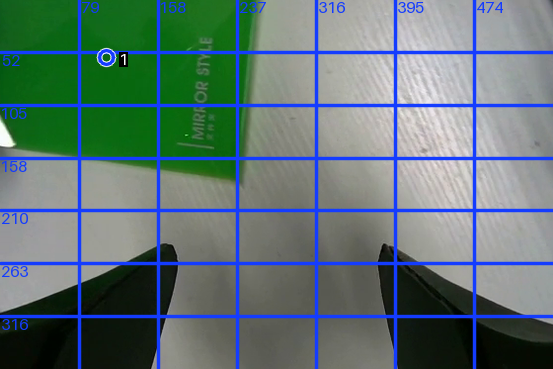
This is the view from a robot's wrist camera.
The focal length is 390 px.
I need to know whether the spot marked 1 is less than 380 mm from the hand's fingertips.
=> yes
